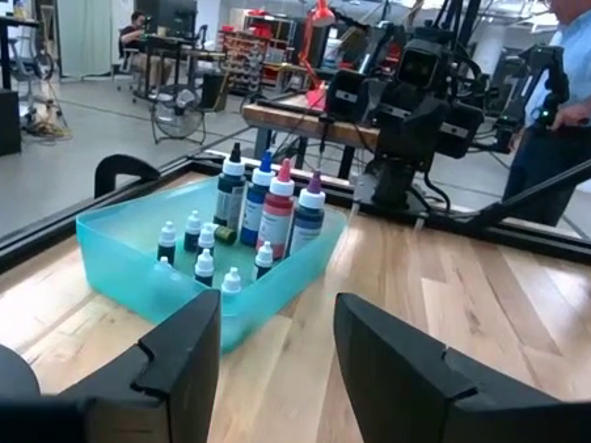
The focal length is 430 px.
Tell me how far the end effector's fingertips are from the small bottle @ <262, 174>. (Unit: millimeters)

431

Am I to the right of the food coloring bottle @ <309, 215>, meaning I should slide left?

No

Tell me how far into the scene the food coloring bottle @ <309, 215> sits, measured from the camera. (Unit: millimeters)

474

